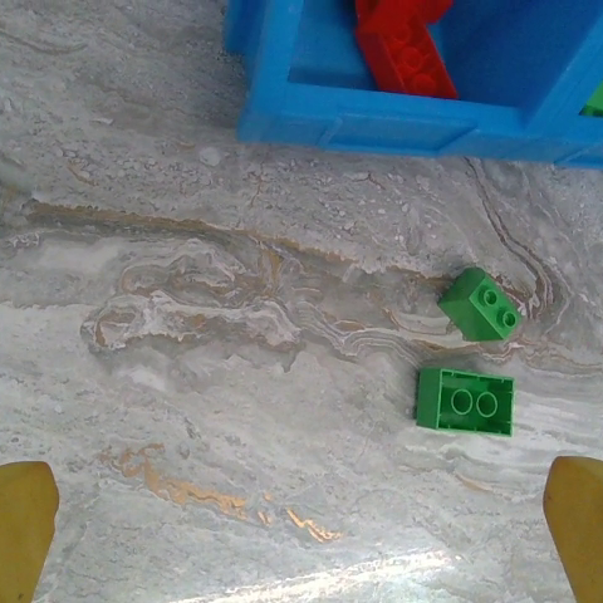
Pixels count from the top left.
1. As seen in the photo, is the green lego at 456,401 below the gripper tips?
no
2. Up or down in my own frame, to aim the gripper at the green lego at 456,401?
down
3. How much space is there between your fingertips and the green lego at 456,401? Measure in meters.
0.194
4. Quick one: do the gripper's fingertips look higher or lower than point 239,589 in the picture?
higher
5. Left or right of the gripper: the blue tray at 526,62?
right
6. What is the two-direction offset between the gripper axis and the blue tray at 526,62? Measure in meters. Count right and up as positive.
[0.113, 0.075]
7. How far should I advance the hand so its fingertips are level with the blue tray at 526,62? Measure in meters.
0.201
